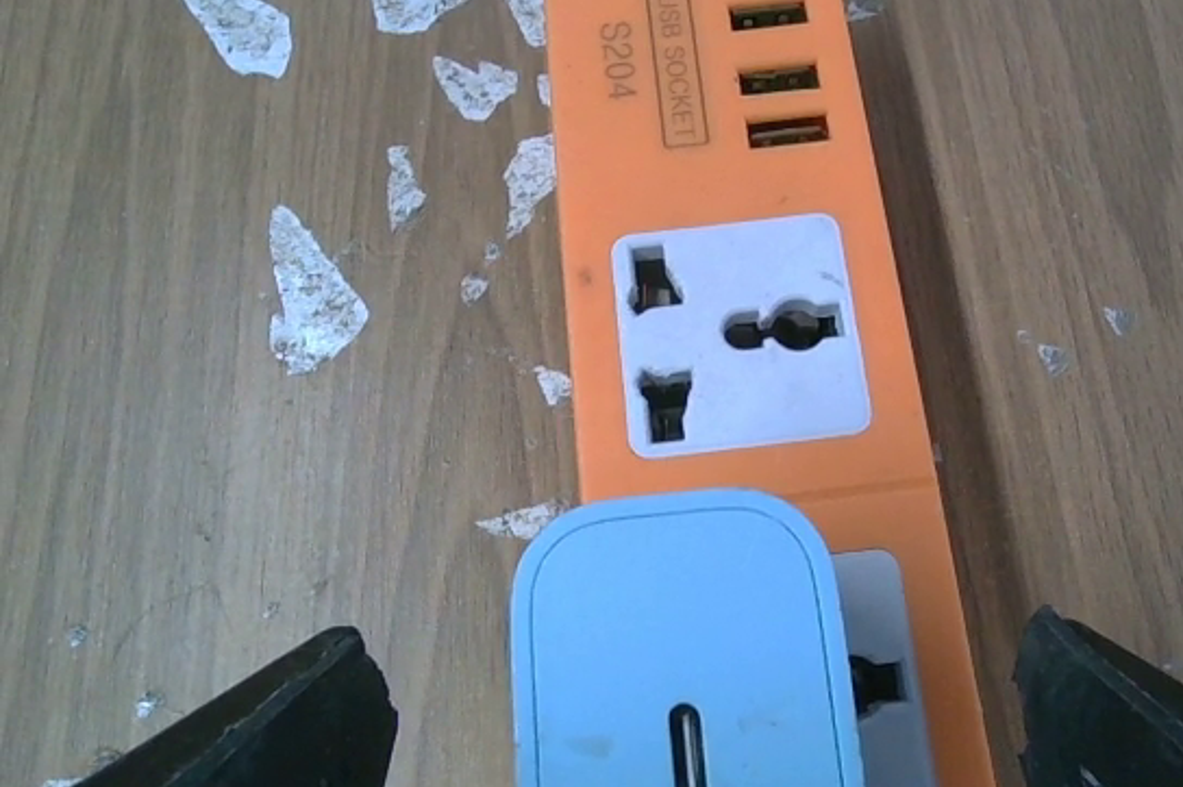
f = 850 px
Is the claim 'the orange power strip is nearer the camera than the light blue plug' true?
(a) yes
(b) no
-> b
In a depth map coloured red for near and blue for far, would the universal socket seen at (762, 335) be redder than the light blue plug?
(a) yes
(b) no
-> b
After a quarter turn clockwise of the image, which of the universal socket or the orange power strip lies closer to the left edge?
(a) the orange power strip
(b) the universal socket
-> b
